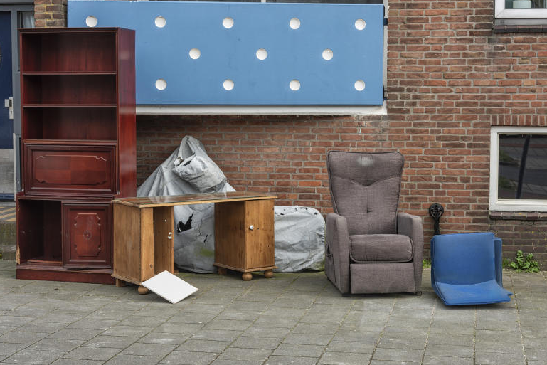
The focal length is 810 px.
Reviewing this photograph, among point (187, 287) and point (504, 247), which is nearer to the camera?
point (187, 287)

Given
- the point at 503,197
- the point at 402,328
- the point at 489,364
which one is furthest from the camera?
the point at 503,197

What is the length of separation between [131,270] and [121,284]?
30 centimetres

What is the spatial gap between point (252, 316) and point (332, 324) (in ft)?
1.98

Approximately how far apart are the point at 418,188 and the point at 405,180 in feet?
0.48

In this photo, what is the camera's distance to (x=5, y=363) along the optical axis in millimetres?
4688

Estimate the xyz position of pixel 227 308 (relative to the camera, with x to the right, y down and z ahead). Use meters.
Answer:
(-0.34, 0.95, 6.10)

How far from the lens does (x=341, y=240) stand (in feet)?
21.2

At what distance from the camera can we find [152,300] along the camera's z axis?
252 inches

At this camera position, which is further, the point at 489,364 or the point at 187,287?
the point at 187,287

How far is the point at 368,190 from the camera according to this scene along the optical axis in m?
7.03

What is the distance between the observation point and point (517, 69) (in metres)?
7.54

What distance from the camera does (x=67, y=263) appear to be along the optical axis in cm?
705

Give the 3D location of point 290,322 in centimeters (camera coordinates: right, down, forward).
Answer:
(12, 98, 566)

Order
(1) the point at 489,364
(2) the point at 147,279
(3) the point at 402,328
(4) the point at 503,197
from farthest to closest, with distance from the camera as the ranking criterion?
(4) the point at 503,197 > (2) the point at 147,279 > (3) the point at 402,328 > (1) the point at 489,364

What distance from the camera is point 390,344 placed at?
5.10 meters

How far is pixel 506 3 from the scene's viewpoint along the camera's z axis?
7551 millimetres

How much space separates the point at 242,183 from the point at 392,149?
1.53 meters

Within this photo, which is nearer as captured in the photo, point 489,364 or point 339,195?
point 489,364

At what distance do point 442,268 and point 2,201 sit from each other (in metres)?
5.07

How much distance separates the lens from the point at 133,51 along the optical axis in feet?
24.2

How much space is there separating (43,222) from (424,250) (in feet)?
11.9

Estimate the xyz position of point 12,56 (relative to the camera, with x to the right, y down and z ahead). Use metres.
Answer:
(-2.82, -1.36, 8.81)
